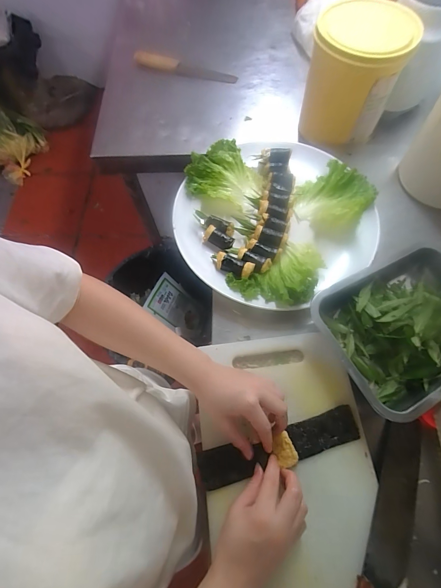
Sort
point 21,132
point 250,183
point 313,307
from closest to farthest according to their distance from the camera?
point 313,307 < point 250,183 < point 21,132

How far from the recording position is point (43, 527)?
0.163 meters

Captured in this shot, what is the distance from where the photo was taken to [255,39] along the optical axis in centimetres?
78.3

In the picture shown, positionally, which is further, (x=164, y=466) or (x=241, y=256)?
(x=241, y=256)

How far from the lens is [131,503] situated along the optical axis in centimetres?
22.6

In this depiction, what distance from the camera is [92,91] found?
181.5cm

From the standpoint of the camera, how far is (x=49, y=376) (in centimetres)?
19.5

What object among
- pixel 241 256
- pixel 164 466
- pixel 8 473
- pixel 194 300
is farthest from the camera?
pixel 194 300

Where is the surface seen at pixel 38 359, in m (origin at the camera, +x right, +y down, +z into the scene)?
(-0.118, 0.043, 0.193)

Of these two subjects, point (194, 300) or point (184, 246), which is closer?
point (184, 246)

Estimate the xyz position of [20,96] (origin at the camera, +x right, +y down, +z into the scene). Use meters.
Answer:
(-1.020, -1.009, 1.552)

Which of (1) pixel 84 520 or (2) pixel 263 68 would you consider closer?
(1) pixel 84 520

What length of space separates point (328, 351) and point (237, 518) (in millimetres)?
239

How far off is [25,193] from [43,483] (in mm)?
1944

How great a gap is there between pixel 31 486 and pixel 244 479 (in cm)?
27.1

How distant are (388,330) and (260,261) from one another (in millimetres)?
208

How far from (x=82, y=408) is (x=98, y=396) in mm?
14

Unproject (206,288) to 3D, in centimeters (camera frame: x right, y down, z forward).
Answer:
(-5.0, -1.8, 107.1)

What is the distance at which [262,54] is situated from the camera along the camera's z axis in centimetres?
77.6

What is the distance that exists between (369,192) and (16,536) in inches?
23.23

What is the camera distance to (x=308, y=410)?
39.6 cm

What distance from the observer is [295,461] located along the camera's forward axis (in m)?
0.367

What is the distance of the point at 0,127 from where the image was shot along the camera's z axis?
1605 millimetres
